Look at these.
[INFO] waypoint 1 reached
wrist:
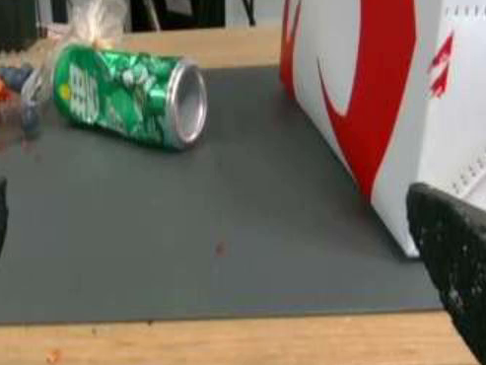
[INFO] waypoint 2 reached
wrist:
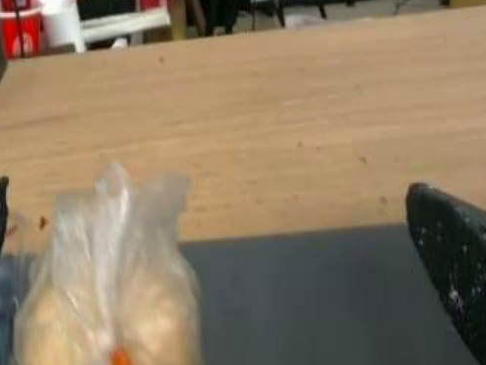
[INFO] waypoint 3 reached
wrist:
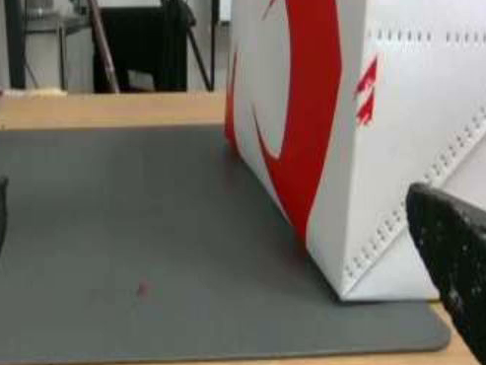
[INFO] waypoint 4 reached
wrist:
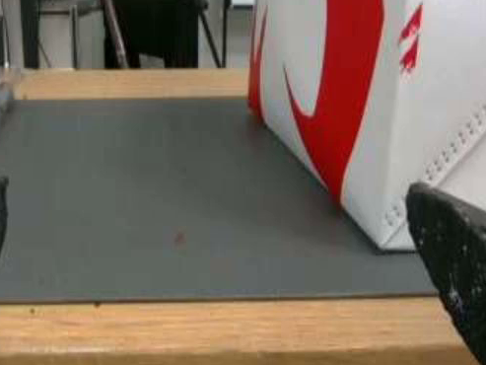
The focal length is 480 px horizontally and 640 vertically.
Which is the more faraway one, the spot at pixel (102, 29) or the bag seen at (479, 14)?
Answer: The spot at pixel (102, 29).
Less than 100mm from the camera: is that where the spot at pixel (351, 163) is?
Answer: No.
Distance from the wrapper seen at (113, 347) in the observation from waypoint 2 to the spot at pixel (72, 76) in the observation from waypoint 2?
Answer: 323mm.
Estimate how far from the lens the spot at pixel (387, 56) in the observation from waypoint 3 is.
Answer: 227mm.
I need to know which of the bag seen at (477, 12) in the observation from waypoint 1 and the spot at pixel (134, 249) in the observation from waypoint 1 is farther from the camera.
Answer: The spot at pixel (134, 249) in the observation from waypoint 1.
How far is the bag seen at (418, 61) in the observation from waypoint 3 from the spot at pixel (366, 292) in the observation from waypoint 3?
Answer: 86mm.
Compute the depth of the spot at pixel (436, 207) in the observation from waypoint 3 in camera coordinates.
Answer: 116mm.
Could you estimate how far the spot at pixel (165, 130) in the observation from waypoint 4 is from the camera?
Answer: 455mm.
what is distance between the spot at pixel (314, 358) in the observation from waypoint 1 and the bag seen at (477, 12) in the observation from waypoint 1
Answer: 141mm.
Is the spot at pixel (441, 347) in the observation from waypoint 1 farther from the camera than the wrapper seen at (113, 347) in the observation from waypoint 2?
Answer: Yes.
